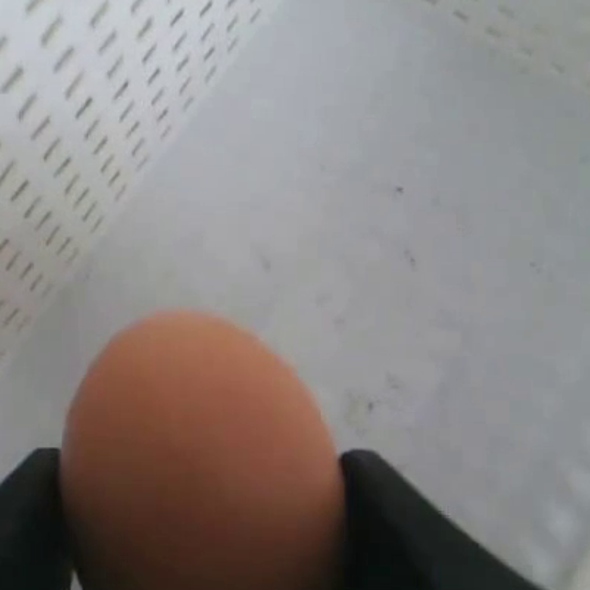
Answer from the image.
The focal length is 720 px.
(1) My fingers vs the brown egg near (199, 462): how far apart, left to right (cm)?
Solution: 0.2cm to the left
(2) So how far away from us is the brown egg near (199, 462) in this picture (cm)?
Solution: approximately 9.2cm
